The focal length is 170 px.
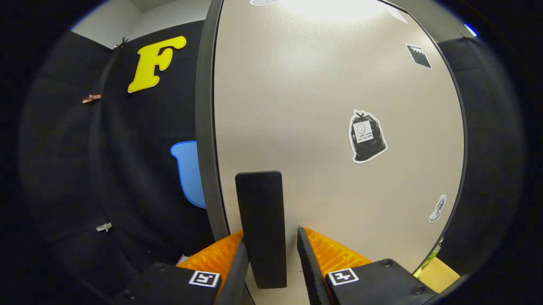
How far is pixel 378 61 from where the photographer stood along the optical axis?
13.8 cm

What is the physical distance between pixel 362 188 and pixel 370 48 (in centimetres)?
17.5

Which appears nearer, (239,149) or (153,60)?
(239,149)

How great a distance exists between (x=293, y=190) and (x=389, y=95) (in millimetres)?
147

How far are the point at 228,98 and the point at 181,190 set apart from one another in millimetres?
597

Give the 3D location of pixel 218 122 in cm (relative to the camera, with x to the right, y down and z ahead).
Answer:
(-4.4, -2.9, 13.9)

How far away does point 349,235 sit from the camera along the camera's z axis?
0.153 m

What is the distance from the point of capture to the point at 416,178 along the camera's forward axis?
153 mm

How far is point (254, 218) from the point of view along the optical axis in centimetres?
11.6

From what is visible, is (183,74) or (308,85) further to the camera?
(183,74)

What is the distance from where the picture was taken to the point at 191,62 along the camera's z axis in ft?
1.914

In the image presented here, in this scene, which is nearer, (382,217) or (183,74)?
(382,217)

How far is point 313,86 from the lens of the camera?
13.9 centimetres

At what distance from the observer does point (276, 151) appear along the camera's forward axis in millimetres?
143

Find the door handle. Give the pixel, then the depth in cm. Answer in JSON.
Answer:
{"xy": [261, 228], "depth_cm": 11.7}

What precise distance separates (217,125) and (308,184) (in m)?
0.096

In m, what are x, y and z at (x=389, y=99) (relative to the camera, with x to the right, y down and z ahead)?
(0.119, -0.063, 0.141)

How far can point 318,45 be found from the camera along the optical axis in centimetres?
13.6
